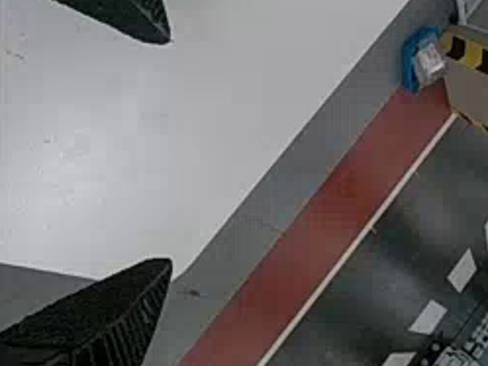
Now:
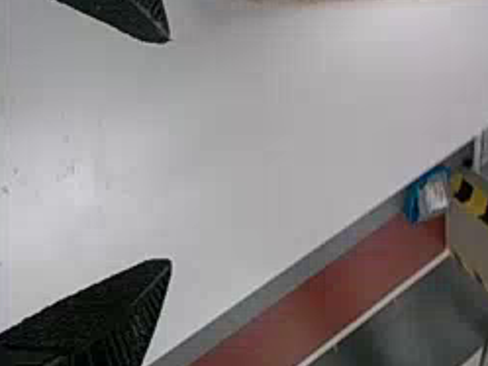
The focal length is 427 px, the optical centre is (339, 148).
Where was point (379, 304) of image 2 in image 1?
[402, 180]
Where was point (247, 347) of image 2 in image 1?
[295, 249]
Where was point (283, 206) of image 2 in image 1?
[290, 40]
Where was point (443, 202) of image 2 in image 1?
[439, 64]
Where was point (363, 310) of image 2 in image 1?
[389, 189]
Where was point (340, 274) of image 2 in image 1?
[359, 162]
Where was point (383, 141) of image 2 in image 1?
out of view
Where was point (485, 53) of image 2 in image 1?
out of view
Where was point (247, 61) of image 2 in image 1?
out of view
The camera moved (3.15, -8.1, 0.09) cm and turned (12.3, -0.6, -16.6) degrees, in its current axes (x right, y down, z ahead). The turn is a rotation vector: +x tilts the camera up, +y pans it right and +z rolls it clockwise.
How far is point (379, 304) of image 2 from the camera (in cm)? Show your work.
Same point in image 1: (402, 180)
Lens distortion: small
With the camera's turn undone = (402, 180) rotated by (-12.3, 0.6, 16.6) degrees = (383, 292)
Shift in y = 292 - 304 = -12 px
Pixels from centre = 292 - 148 = 144 px
Depth = (focal length * move down - pixels from centre * move ahead) / shift = (427 * (-8.1) - 144 * 0.09) / (-12) = (-3458.7 - 12.96) / (-12) = -3471.66 / (-12) = 289.3 cm
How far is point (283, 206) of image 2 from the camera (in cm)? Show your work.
Same point in image 1: (290, 40)
Lens distortion: small
With the camera's turn undone = (290, 40) rotated by (-12.3, 0.6, 16.6) degrees = (315, 124)
Shift in y = 124 - 206 = -82 px
Pixels from centre = 124 - 148 = -24 px
Depth = (focal length * move down - pixels from centre * move ahead) / shift = (427 * (-8.1) - (-24) * 0.09) / (-82) = (-3458.7 - (-2.16)) / (-82) = -3456.54 / (-82) = 42.2 cm
